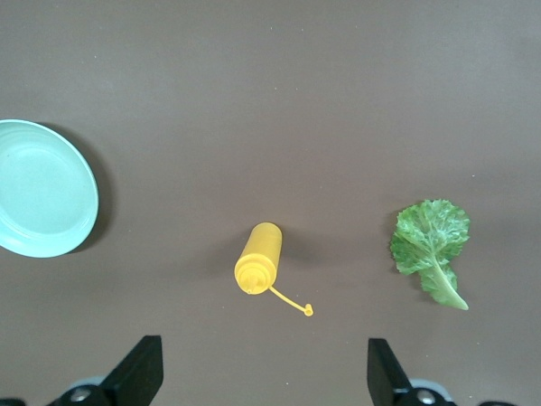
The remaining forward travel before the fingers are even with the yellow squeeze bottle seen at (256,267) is 21.8 centimeters.
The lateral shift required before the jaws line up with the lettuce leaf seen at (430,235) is 21.5 centimeters to the right.
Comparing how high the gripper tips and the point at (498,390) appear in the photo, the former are higher.
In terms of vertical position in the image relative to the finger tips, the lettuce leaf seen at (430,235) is further up.
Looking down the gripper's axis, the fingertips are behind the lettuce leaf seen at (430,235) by 33.9 centimeters.
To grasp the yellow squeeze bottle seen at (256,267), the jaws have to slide left.
